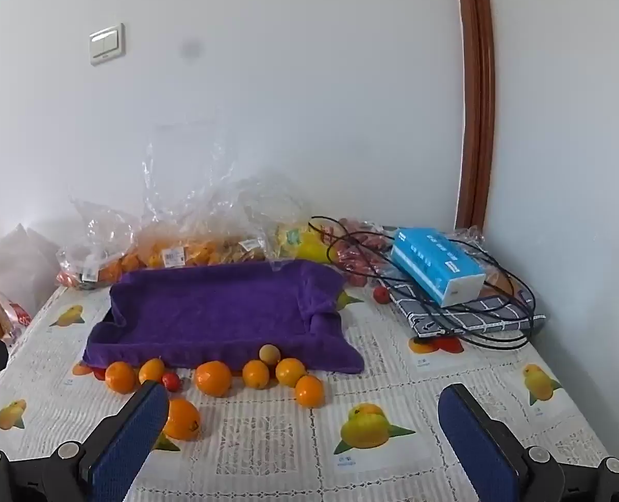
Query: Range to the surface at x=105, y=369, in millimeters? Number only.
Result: 354
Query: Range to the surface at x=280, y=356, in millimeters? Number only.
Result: 354
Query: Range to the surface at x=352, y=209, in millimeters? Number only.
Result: 711
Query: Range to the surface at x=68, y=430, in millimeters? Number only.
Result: 253
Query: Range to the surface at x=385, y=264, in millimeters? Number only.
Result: 541
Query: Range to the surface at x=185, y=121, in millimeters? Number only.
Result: 589
